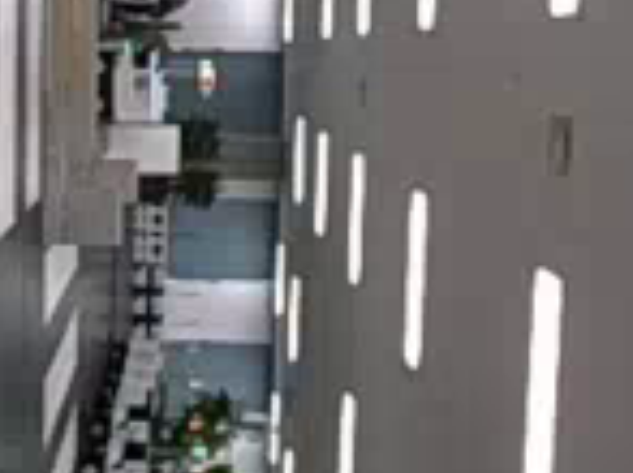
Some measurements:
the surface at x=226, y=70 distance from viewpoint - 42.5 ft
measured distance the surface at x=406, y=324 to the surface at x=381, y=156 - 5.3 ft
the surface at x=406, y=324 depth (from camera) - 23.0 ft
estimated depth of the surface at x=536, y=371 - 15.0 ft
sensor-to-surface at x=441, y=2 distance - 20.2 ft
